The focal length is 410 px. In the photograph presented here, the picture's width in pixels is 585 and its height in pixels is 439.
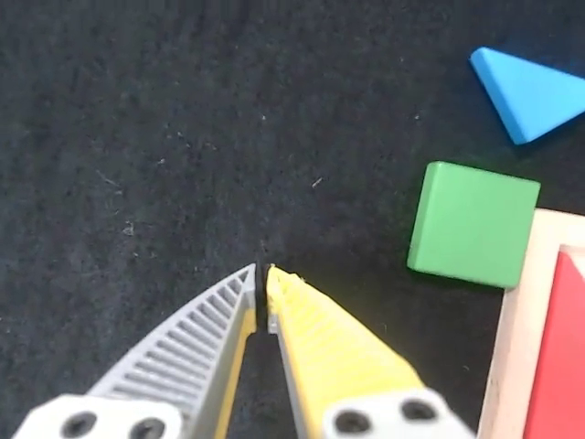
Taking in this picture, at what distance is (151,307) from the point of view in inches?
5.55

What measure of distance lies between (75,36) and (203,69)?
0.04 meters

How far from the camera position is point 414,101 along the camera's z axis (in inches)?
5.62

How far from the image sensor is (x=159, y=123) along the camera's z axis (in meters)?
0.14

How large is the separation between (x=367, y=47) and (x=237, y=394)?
0.416 ft

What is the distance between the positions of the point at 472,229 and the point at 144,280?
109 mm

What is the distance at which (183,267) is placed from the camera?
0.14 m

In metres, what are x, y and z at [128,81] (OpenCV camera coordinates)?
(-0.052, -0.044, 0.140)

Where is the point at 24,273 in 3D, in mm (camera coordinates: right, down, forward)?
(-87, 20, 140)

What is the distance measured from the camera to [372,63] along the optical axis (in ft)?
0.47

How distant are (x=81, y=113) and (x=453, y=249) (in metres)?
0.13

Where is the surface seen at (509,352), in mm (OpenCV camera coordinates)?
(75, 46, 139)

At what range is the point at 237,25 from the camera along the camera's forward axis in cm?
14.1

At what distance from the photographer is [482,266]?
0.14 meters

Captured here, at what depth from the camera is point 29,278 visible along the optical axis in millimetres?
140

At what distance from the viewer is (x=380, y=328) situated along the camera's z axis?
0.14 metres

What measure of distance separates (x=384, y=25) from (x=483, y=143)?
5.3cm

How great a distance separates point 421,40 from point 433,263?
0.08 meters
